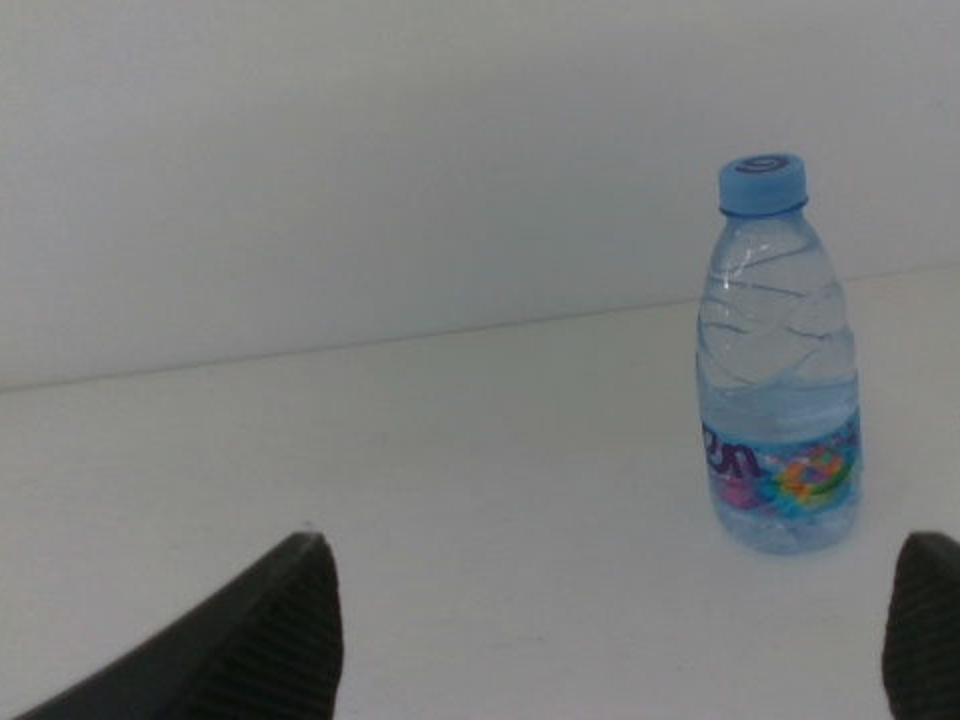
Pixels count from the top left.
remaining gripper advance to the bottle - 212mm.
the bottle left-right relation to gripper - Right.
